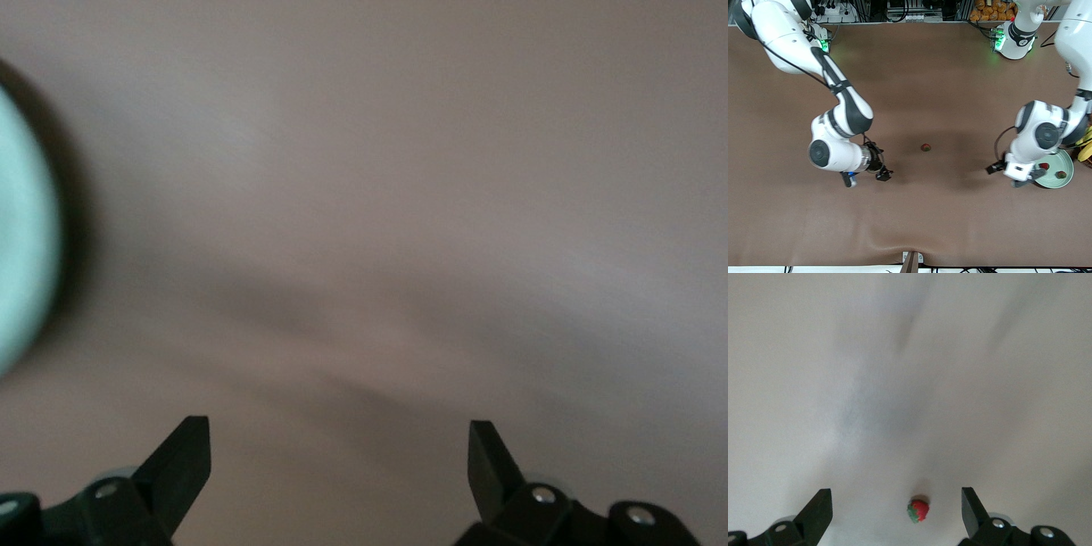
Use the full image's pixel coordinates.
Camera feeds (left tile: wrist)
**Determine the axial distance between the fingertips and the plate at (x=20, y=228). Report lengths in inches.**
The plate at (x=20, y=228) is 2.6 inches ahead.

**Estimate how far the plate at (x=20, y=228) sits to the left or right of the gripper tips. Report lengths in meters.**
My estimate is 0.167 meters to the left.

